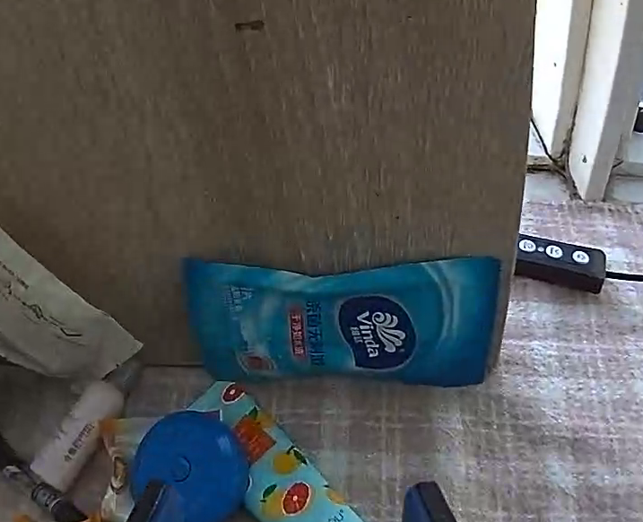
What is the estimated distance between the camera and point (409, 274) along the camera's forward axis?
201mm

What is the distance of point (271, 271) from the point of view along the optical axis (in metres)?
0.206

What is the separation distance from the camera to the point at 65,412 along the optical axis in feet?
0.806

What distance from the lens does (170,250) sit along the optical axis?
209mm

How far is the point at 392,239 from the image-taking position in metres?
0.196

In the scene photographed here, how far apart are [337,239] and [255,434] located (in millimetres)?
88

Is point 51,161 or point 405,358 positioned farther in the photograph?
point 405,358

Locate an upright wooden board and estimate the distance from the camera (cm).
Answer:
(74, 21), 15.3 cm

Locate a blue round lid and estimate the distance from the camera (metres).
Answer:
[191, 470], 0.199 metres

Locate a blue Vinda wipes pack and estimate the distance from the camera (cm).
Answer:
(343, 322), 21.4 cm

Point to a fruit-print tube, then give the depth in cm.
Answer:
[303, 501], 19.0 cm

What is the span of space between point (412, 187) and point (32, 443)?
21.4 centimetres

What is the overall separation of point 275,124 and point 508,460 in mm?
158

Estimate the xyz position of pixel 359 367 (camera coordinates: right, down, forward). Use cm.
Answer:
(1.6, 4.3, 22.3)

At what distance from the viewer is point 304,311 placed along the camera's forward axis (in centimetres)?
21.4

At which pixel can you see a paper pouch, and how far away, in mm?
(30,295), 203 mm

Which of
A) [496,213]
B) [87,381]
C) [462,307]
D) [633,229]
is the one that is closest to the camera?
[496,213]

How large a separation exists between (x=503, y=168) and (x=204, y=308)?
4.95 inches

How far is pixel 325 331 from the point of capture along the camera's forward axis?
0.710 feet

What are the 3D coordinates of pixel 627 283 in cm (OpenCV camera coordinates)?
(15.8, 0.6, 25.5)

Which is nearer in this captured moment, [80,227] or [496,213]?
[496,213]

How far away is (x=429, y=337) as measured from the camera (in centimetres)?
21.4
